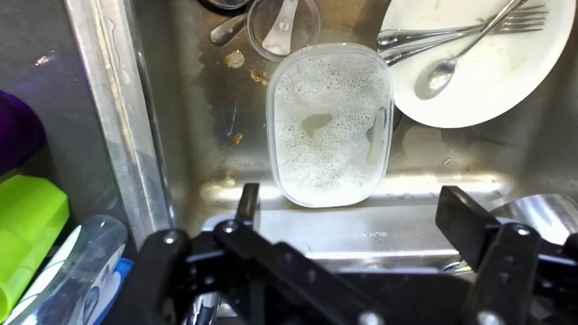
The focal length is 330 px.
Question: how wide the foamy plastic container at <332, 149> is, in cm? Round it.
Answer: Maybe 16cm.

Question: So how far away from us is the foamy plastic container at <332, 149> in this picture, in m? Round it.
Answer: Roughly 0.42m.

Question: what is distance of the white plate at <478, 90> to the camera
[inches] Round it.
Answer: It's 17in away.

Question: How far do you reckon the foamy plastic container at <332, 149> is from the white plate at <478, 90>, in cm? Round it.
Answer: My estimate is 20cm.

